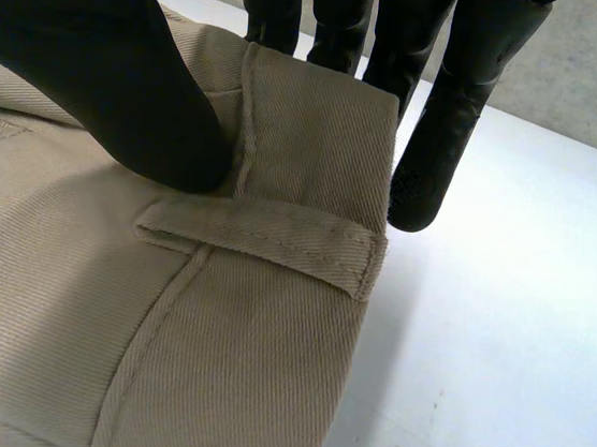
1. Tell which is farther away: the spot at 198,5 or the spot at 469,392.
spot at 198,5
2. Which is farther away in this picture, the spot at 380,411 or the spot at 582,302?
spot at 582,302
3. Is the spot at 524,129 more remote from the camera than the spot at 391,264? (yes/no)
yes
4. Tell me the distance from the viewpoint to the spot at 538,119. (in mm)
571
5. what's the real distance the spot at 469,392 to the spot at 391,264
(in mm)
73
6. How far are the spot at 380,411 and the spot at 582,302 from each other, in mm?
149
